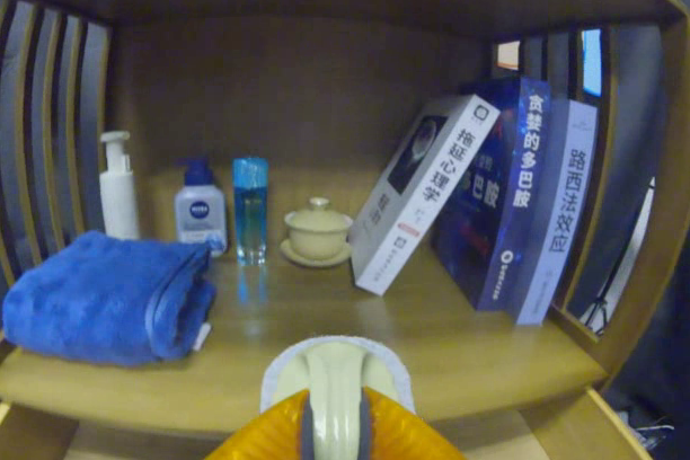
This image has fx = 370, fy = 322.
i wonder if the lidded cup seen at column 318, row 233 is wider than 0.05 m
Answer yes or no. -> Yes
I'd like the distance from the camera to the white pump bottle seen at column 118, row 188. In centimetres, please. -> About 36.8 cm
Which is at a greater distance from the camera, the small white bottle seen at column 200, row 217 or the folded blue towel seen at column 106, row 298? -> The small white bottle
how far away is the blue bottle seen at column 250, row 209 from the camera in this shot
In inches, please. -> About 16.2 in
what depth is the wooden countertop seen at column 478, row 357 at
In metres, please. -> About 0.287 m
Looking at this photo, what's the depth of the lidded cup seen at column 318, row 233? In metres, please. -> About 0.406 m
